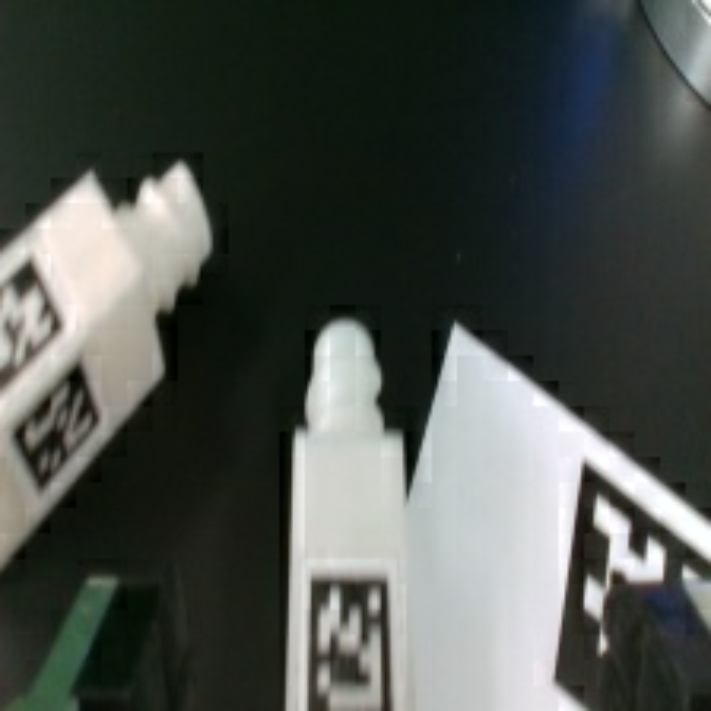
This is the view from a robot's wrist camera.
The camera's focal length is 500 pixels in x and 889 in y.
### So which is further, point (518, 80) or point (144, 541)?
point (518, 80)

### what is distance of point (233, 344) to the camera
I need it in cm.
18.0

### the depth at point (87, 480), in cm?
15.8

